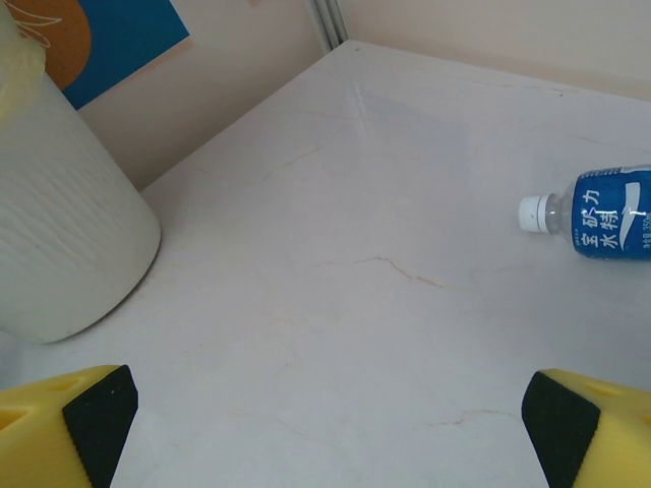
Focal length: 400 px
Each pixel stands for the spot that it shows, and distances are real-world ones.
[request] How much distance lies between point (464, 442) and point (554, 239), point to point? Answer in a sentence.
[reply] In the real scene, point (464, 442) and point (554, 239) are separated by 17.8 centimetres, point to point.
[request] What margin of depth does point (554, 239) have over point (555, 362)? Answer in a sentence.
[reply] The depth of point (554, 239) minus the depth of point (555, 362) comes out to 5.6 centimetres.
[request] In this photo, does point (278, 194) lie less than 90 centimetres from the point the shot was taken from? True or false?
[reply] True
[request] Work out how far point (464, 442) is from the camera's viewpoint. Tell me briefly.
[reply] Measured from the camera, point (464, 442) is 25.9 centimetres away.
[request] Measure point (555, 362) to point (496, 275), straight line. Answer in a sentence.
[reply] Point (496, 275) lies at a distance from point (555, 362) of about 8.0 centimetres.
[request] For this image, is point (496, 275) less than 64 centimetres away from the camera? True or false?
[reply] True
